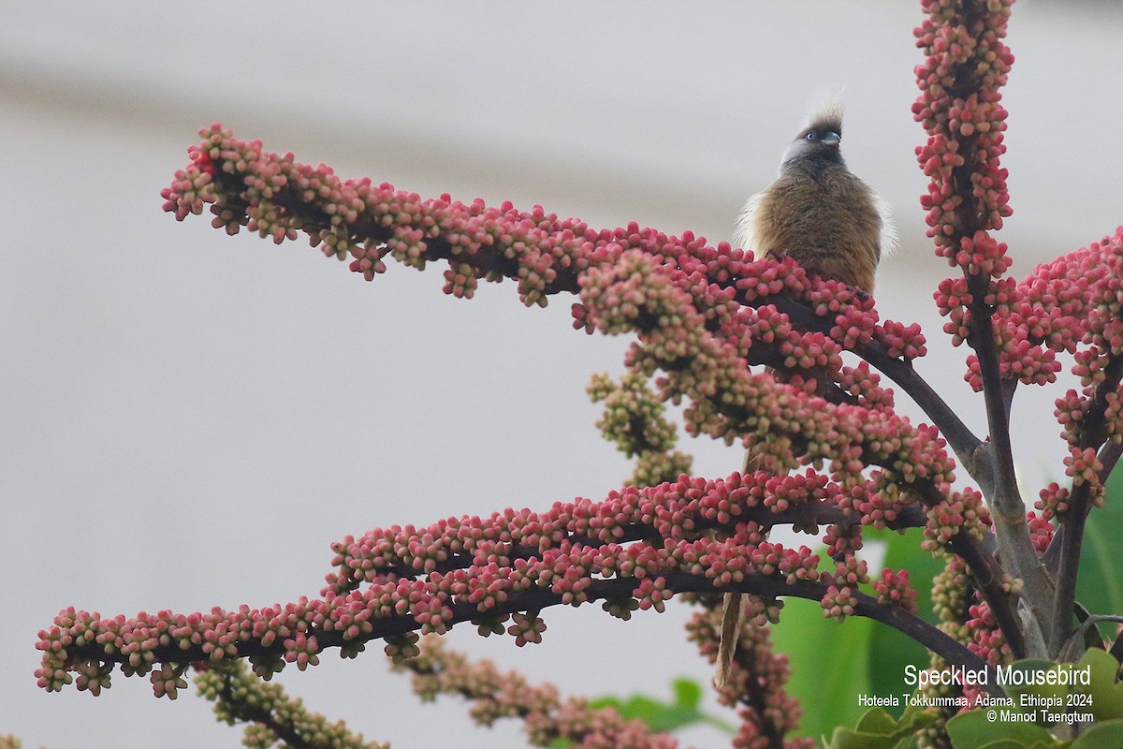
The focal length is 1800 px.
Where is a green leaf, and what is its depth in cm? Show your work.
Position in the image: (888, 636)
Opposite edges: (891, 712), (913, 528)
Apparent size = √((913 − 891)² + (712 − 528)²) = 185 px
True size ≈ 11.5 cm
Depth = focal length × true size / apparent size = 1800 × 11.5 / 185 = 111.9 cm
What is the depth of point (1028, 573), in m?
0.843
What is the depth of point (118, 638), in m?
0.836
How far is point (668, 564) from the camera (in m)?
0.843
